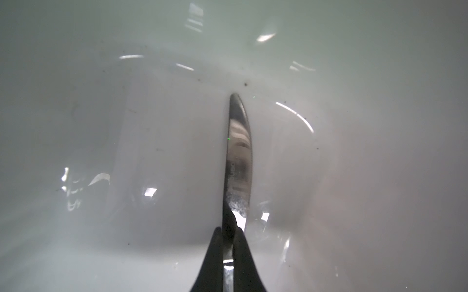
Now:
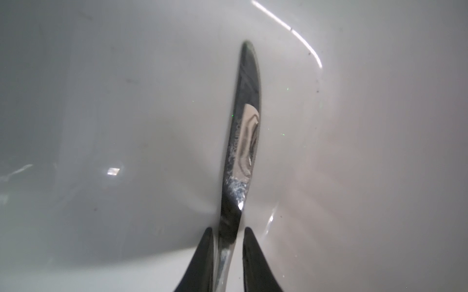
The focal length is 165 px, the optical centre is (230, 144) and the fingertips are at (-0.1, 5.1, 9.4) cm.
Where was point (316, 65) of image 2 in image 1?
[310, 129]
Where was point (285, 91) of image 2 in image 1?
[286, 147]
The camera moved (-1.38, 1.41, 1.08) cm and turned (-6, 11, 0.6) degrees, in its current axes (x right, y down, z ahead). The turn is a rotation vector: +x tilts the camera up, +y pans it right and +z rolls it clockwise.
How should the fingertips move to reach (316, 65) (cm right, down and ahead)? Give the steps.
Same point in image 1: (310, 129)
Lens distortion: small, but non-square pixels can throw off triangulation
Depth by eye ≈ 8.0 cm
Right of the camera ≈ 4.2 cm
Down from the camera ≈ -3.6 cm
From the fingertips = (right, down, depth) − fingertips = (4.2, -3.6, 8.0) − (-0.1, 5.1, 9.4) = (4.3, -8.7, -1.4) cm
Between the fingers? no
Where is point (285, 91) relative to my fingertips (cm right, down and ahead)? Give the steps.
Same point in image 1: (286, 147)
Lens distortion: small, but non-square pixels can throw off triangulation
Depth by eye ≈ 7.9 cm
Right of the camera ≈ 2.6 cm
Down from the camera ≈ -2.3 cm
From the fingertips = (right, down, depth) − fingertips = (2.6, -2.3, 7.9) − (-0.1, 5.1, 9.4) = (2.7, -7.4, -1.5) cm
Between the fingers? no
